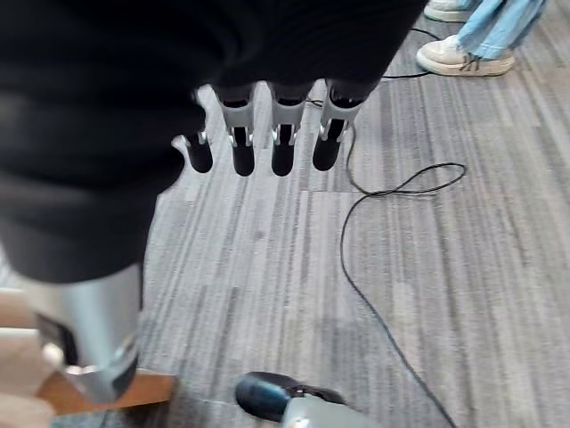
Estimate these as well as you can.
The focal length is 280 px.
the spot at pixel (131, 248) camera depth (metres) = 0.08
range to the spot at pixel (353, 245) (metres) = 0.65
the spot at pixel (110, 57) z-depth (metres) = 0.05
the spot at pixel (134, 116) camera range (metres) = 0.06
